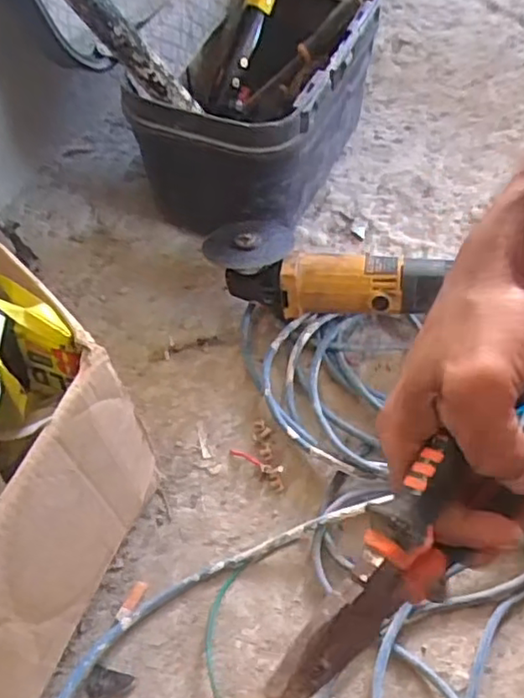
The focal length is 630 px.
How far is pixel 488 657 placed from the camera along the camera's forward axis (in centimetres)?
50.0

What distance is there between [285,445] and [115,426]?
0.206 m

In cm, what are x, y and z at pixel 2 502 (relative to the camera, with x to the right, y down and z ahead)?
(-15.3, 9.1, 37.7)

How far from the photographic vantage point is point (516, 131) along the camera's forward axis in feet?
2.970

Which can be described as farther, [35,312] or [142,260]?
[142,260]

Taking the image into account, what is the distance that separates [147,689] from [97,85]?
0.756 metres

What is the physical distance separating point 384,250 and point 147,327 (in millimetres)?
304

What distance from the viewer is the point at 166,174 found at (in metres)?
0.750

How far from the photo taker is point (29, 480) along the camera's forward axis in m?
0.391

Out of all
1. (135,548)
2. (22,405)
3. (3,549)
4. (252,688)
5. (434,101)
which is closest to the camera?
(3,549)

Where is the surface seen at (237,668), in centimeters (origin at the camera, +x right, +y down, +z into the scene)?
(-2.1, 26.7, 50.4)

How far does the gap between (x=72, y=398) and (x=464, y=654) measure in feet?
1.256

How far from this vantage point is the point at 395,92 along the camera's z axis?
0.960 m

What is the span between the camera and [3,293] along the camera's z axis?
469mm

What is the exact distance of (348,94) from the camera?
2.530ft

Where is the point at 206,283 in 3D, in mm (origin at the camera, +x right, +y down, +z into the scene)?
(-64, -75, 761)

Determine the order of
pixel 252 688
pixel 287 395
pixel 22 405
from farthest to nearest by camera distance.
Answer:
pixel 287 395
pixel 252 688
pixel 22 405

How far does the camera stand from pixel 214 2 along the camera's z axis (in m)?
0.800

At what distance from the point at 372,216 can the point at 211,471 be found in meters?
0.408

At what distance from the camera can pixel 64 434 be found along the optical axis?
41.4cm

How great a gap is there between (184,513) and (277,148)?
1.239 ft

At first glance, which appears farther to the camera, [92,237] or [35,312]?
[92,237]

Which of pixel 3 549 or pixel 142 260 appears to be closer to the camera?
pixel 3 549
